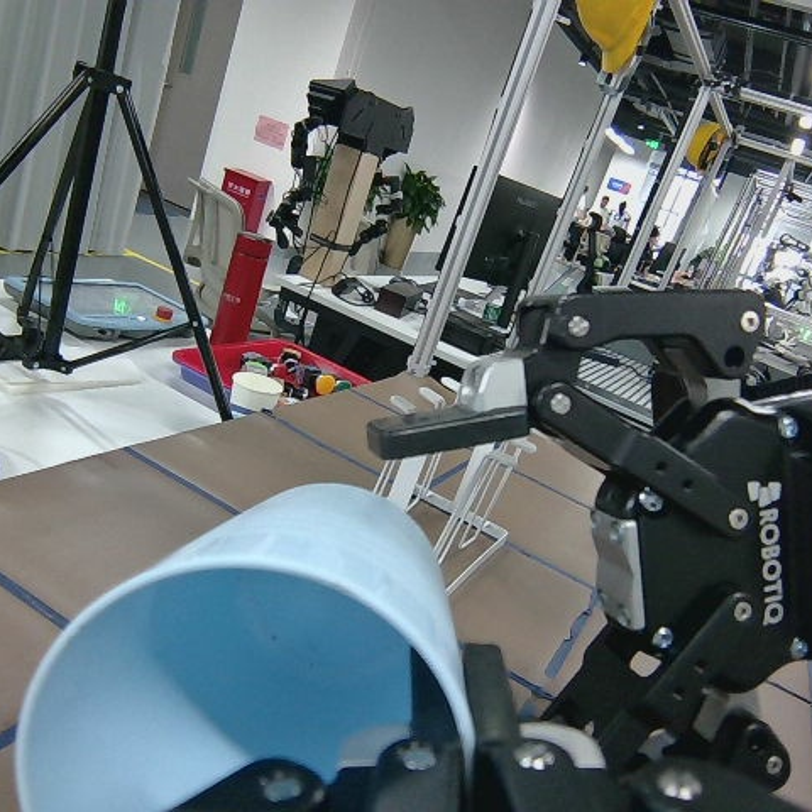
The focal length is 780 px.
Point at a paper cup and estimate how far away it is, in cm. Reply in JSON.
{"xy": [254, 389], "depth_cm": 108.6}
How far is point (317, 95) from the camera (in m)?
2.06
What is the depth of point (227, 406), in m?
1.03
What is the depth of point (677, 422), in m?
0.21
